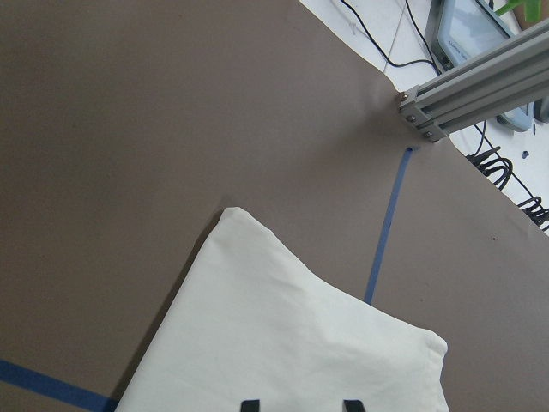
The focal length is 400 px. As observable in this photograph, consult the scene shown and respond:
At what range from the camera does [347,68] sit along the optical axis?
1.428 ft

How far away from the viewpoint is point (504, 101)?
39.7 cm

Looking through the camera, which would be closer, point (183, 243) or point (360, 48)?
point (183, 243)

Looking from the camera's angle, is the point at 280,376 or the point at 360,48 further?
the point at 360,48

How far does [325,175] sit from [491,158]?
43.8 cm

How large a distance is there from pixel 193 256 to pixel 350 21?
494mm

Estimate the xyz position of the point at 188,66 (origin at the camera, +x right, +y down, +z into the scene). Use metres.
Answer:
(-0.071, -0.117, 0.328)

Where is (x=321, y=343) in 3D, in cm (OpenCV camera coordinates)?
(4.0, 11.6, 34.3)

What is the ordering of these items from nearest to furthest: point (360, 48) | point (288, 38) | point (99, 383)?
1. point (99, 383)
2. point (288, 38)
3. point (360, 48)

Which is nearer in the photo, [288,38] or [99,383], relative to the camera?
[99,383]

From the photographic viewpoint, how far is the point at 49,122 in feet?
0.86

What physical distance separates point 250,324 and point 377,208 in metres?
0.19

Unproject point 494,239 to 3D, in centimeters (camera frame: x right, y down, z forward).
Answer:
(29.0, 4.1, 52.7)

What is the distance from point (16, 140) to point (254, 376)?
0.23m

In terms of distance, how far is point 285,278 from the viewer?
0.34 metres

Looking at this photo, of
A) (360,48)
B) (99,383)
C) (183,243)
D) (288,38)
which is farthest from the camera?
(360,48)

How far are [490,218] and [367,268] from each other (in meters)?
0.24

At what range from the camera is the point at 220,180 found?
32.4cm

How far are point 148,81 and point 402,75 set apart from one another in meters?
0.49

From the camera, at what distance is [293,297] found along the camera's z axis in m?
0.34

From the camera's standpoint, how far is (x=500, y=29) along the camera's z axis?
0.85 m

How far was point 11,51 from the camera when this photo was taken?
0.849ft

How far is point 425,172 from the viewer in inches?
18.58
